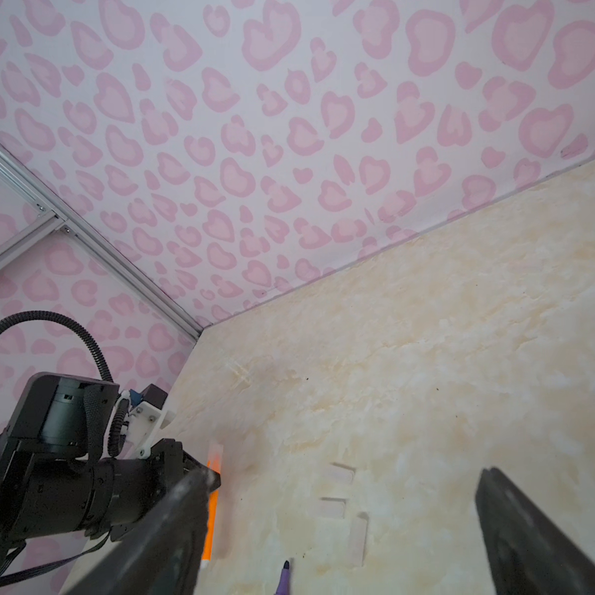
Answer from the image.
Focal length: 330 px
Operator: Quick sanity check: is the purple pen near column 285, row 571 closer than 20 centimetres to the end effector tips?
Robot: no
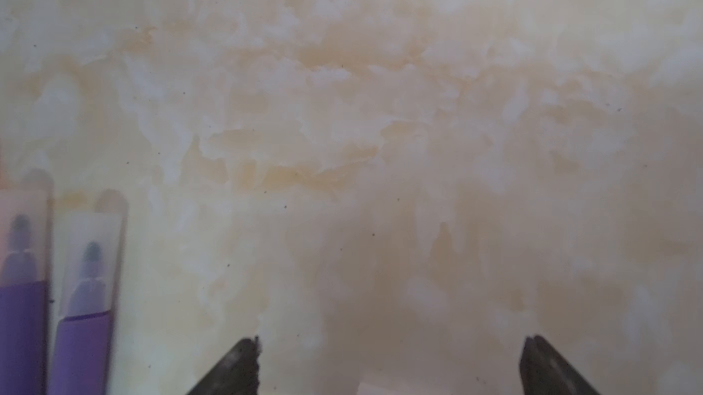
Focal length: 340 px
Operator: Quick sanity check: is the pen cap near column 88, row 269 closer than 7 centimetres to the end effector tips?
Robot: no
